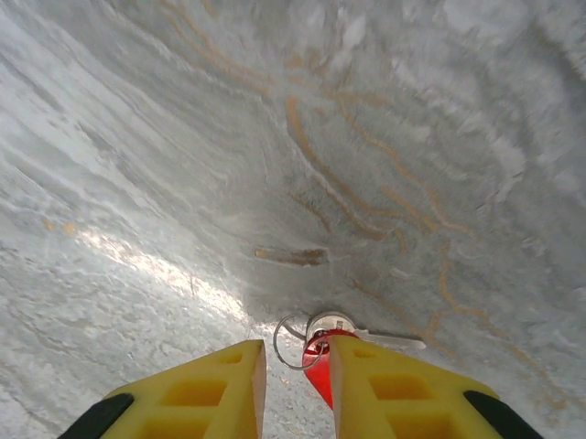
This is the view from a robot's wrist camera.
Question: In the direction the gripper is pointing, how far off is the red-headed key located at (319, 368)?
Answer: 0.019 meters

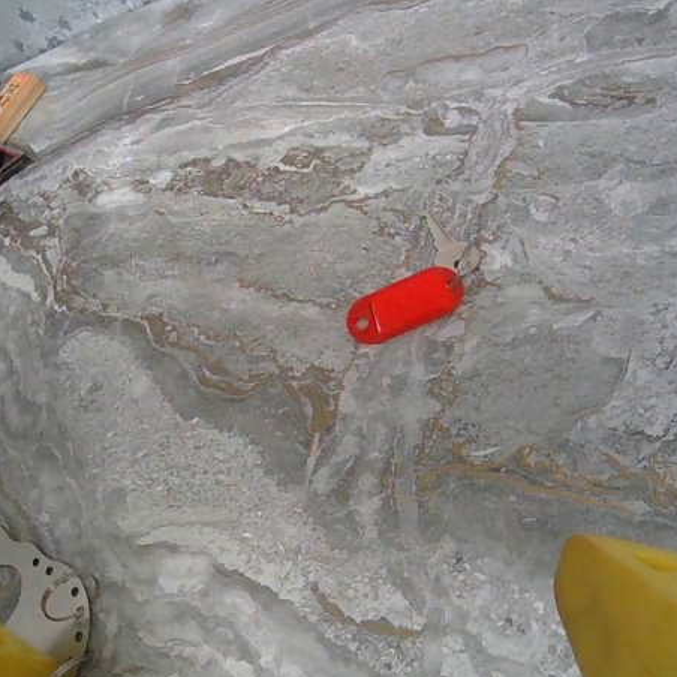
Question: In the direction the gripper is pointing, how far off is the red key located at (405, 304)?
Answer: 0.150 meters

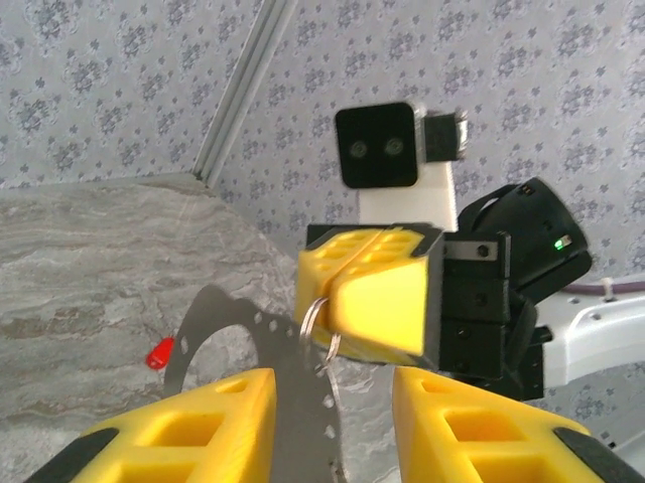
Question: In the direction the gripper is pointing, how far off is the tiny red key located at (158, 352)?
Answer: 0.275 meters

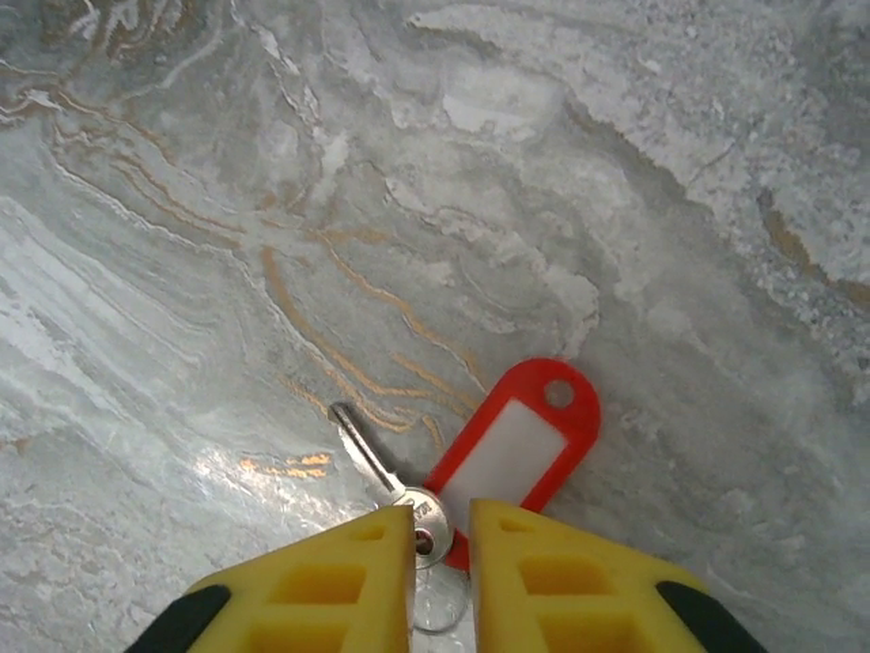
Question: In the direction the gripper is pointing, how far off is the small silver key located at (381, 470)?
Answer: 0.022 meters

